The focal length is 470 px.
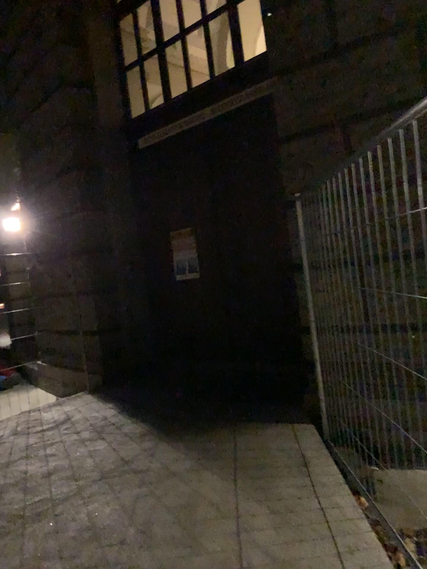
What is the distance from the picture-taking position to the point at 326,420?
10.7 ft

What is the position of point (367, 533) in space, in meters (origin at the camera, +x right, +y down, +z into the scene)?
(0.71, 1.18, 2.19)

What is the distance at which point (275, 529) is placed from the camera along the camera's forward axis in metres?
2.32

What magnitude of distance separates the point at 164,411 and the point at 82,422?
0.74 m

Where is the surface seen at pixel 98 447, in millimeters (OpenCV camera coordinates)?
(-878, 1291, 3633)

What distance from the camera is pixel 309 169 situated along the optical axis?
3.64 metres

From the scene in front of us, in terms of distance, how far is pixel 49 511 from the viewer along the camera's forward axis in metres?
2.77

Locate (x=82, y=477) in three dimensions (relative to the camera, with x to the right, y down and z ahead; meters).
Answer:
(-0.86, 1.32, 3.13)

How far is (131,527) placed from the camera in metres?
2.50

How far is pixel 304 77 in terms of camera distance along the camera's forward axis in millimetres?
3607

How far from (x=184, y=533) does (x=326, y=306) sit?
5.07ft

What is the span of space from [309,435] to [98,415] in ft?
6.71

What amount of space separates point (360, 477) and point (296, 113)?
262 centimetres

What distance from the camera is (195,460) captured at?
3.17 meters

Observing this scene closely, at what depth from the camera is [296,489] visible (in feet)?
8.66

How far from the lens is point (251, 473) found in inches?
114
